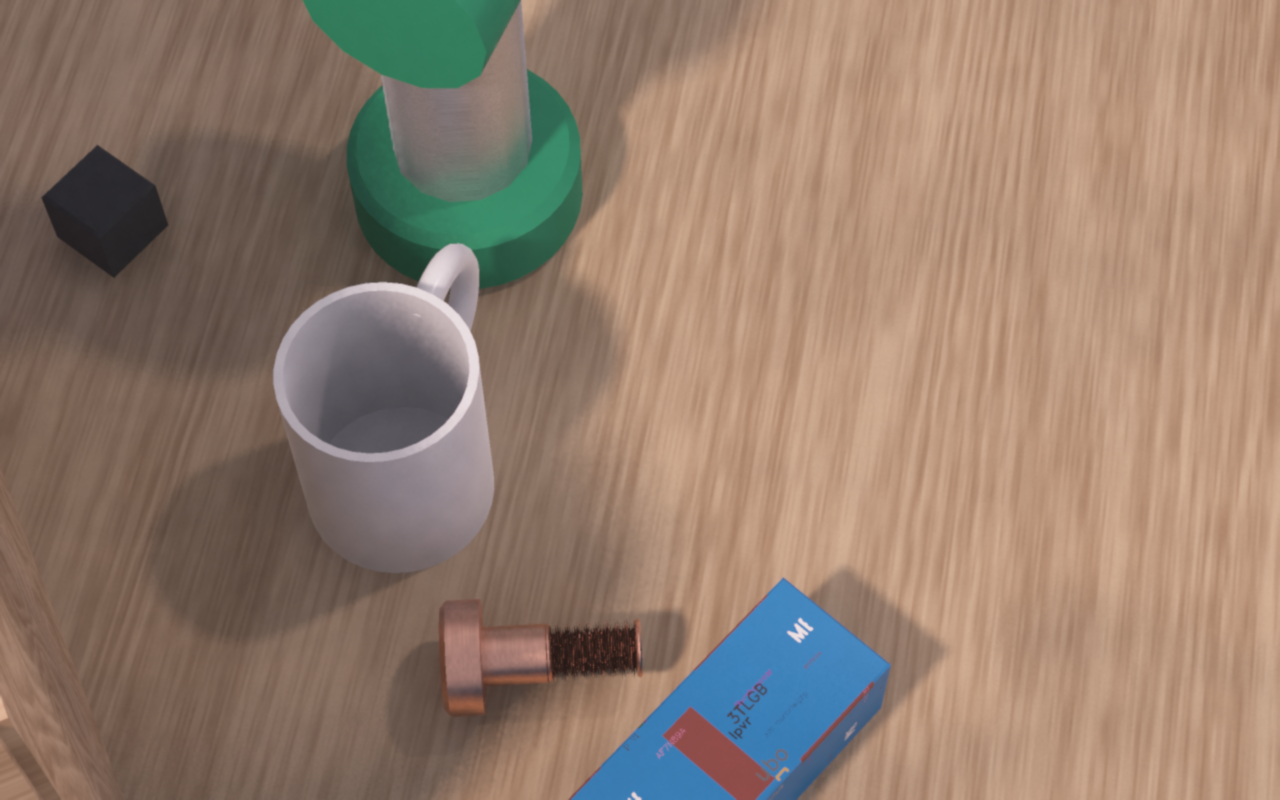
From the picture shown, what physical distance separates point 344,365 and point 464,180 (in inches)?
3.19

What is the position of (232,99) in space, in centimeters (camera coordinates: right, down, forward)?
(-15.5, -11.4, 91.6)

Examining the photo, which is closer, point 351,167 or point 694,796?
point 694,796

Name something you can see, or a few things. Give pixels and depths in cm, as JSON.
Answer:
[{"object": "cube", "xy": [105, 211], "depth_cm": 85.7}]

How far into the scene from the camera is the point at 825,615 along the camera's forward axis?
0.771 metres

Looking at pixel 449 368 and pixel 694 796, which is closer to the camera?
pixel 694 796

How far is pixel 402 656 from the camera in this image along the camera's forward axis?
31.76 inches

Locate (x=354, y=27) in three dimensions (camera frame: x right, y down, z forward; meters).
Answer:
(-0.090, -0.118, 0.759)

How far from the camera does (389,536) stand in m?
0.796

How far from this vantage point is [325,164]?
2.957 ft

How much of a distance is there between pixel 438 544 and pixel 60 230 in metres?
0.193

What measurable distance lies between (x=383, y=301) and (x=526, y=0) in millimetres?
201

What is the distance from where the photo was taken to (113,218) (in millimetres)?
856

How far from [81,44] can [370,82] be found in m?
0.114

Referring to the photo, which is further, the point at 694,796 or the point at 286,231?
the point at 286,231

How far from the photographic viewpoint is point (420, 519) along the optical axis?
789 mm

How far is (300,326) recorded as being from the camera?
0.771m

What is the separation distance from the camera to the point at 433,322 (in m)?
0.786
